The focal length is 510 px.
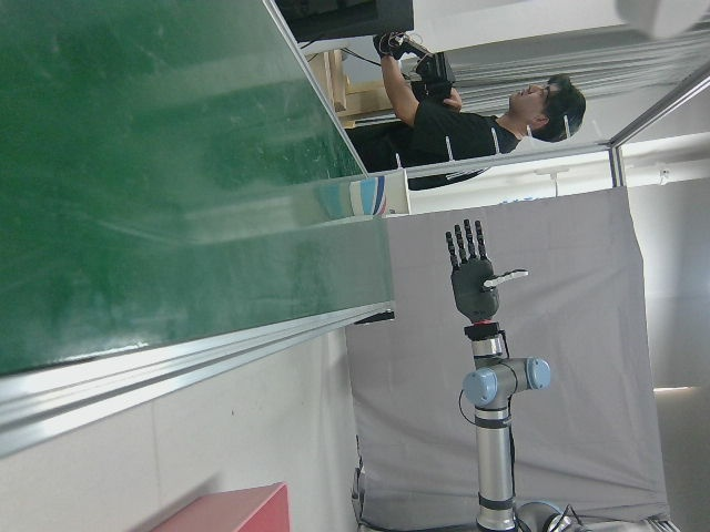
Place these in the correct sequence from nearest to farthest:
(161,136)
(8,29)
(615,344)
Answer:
(8,29)
(161,136)
(615,344)

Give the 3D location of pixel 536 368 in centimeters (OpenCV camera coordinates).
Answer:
(41.3, 23.6, 117.3)

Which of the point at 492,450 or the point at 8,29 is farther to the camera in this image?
the point at 492,450

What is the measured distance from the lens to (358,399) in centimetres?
165.8

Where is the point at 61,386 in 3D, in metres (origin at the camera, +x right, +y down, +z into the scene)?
(-0.081, 0.033, 0.141)

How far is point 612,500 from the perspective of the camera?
1.52 metres

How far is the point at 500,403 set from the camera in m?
1.13

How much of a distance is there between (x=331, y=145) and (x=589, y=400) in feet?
4.23

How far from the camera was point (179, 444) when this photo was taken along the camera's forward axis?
1.922ft

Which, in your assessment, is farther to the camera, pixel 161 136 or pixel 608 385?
pixel 608 385

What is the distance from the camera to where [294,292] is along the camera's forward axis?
1.260ft

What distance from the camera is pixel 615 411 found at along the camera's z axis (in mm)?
1527

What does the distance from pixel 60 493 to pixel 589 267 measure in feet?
4.89

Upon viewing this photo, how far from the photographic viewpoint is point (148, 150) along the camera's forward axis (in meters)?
0.20

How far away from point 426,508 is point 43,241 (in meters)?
1.65

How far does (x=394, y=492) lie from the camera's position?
162.5cm

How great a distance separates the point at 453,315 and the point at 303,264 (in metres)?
1.24

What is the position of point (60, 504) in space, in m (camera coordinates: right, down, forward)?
(-0.231, 0.187, 0.397)

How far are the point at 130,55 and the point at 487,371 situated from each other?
1.05 meters

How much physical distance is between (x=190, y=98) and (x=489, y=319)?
3.693 feet

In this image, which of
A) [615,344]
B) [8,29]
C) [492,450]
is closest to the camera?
[8,29]

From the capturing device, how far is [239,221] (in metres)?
0.28

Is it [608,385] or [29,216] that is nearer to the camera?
[29,216]
